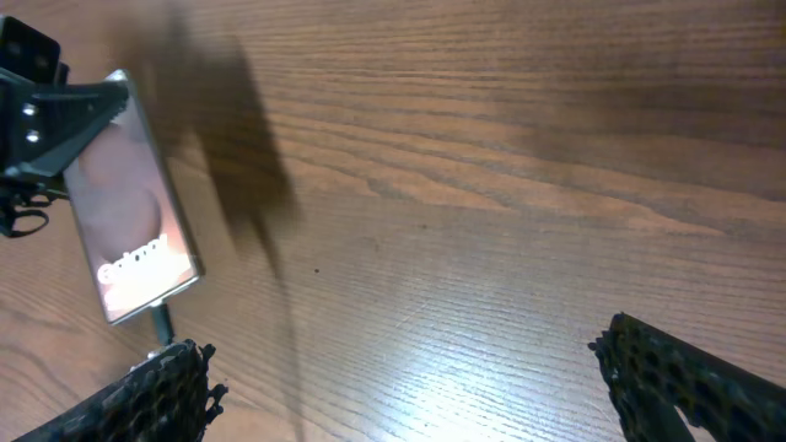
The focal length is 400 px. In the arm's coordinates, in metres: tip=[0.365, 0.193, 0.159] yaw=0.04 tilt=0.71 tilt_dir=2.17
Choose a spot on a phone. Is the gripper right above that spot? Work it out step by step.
Phone: at (140, 251)
Spot straight below the gripper: (503, 316)
Error right in the picture ≈ -0.215 m
Error up in the picture ≈ 0.038 m
Picture right, in the arm's axes = (cos(yaw), sin(yaw)) = (cos(0.04), sin(0.04)) = (0.999, 0.040)
Picture up, in the arm's axes = (-sin(yaw), cos(yaw)) = (-0.040, 0.999)
Move = error right × picture right + error up × picture up = -0.215 × (0.999, 0.040) + 0.038 × (-0.040, 0.999) = (-0.216, 0.029) m
Goal = tip + move = (0.365, 0.193) + (-0.216, 0.029) = (0.149, 0.222) m
Distance to move = √((-0.216)² + 0.029²) = 0.218 m
Lined up (within 0.02 m)? 0.218 ≥ 0.02, so no
